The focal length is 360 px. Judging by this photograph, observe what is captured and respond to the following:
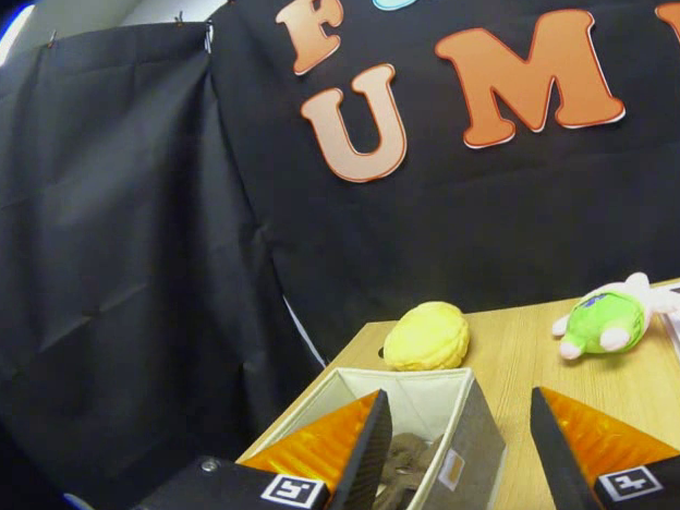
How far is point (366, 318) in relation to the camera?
1118 millimetres

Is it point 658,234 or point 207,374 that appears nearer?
point 658,234

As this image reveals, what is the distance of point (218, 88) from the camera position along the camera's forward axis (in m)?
1.13

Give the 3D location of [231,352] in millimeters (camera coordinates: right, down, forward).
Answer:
(-348, 329, 1025)

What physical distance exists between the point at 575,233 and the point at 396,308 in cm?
56.7

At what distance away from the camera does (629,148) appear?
1.696ft

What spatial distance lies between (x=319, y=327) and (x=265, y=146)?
712mm

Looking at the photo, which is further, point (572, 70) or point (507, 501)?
point (572, 70)

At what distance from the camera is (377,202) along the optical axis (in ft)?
3.04

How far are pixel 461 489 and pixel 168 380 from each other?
83.4 cm

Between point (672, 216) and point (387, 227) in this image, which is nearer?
point (672, 216)

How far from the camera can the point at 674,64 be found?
37.8cm

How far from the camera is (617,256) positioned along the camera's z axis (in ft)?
2.00

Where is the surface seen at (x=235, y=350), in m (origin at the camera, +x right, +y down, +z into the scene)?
(-0.337, 0.324, 1.038)

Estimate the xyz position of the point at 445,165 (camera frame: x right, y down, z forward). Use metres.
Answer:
(0.235, -0.241, 0.779)

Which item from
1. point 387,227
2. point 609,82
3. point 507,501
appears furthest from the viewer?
point 387,227

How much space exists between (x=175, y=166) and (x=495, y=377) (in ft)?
3.51

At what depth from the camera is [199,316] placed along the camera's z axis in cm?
98.6

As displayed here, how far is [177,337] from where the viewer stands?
90.6cm

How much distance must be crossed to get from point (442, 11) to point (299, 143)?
1.870 ft

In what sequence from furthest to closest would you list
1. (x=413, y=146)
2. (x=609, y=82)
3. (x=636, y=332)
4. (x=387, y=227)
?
(x=387, y=227), (x=413, y=146), (x=609, y=82), (x=636, y=332)

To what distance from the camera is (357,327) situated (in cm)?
115.1

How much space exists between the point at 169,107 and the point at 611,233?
1345 mm
